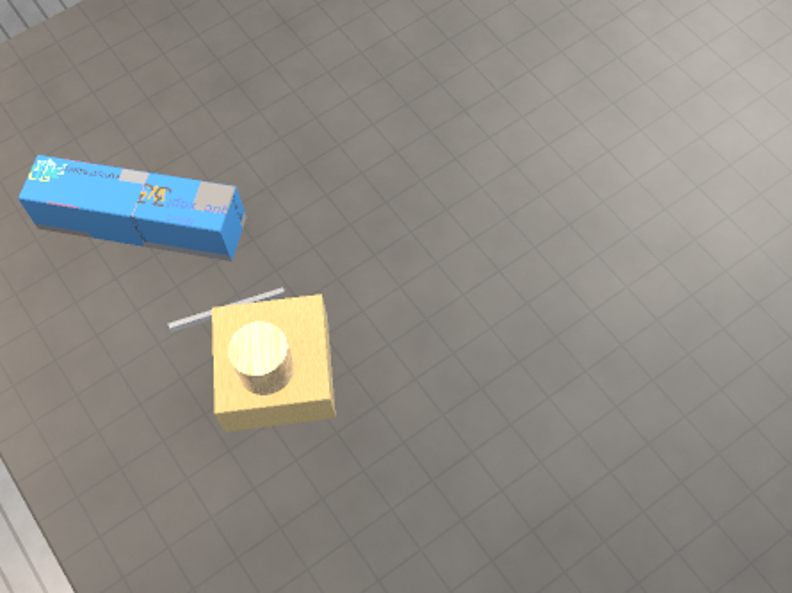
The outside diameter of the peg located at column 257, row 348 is 3.5 centimetres.
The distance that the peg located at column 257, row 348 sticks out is 3.0 centimetres.
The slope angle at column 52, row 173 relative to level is 0 deg.
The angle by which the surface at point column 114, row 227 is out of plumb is 0 deg.
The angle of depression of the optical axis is 63 deg.
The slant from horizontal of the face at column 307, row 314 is 0 deg.
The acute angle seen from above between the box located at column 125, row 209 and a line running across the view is 13 deg.
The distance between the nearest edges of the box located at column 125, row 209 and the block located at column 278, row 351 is 4.9 centimetres.
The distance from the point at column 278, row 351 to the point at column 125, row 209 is 16.1 centimetres.
